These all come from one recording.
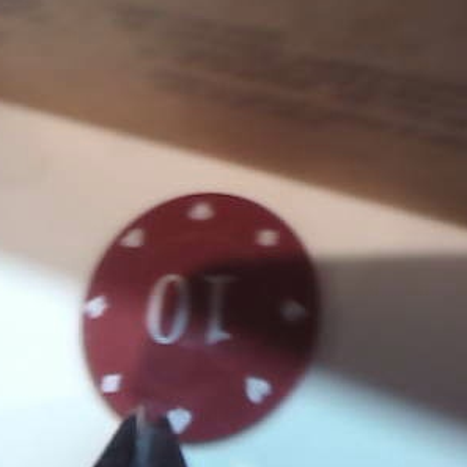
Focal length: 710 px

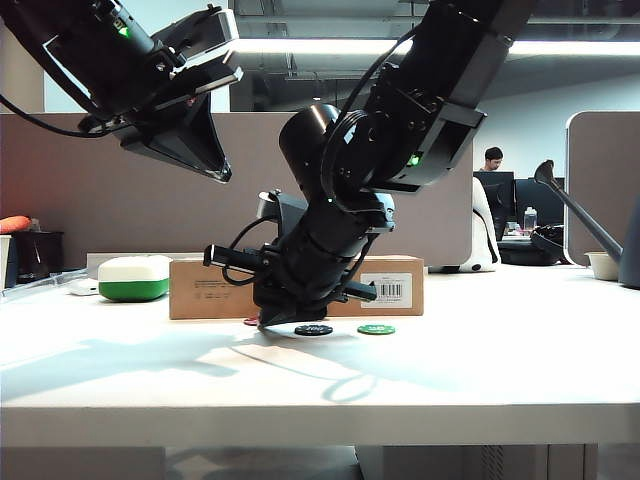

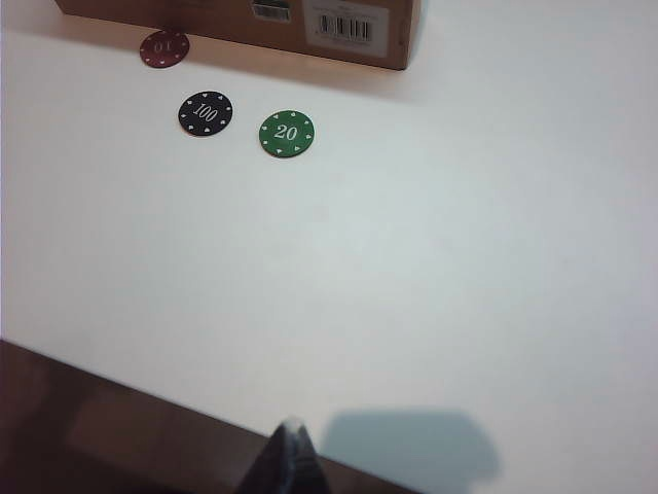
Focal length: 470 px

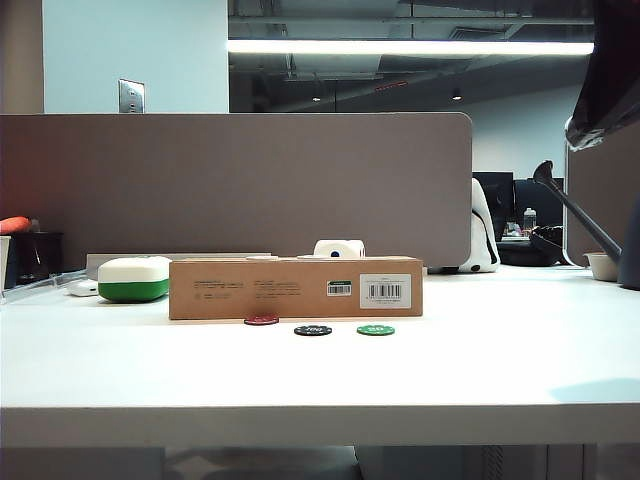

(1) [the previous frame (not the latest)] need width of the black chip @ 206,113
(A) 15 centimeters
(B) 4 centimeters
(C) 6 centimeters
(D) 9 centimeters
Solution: B
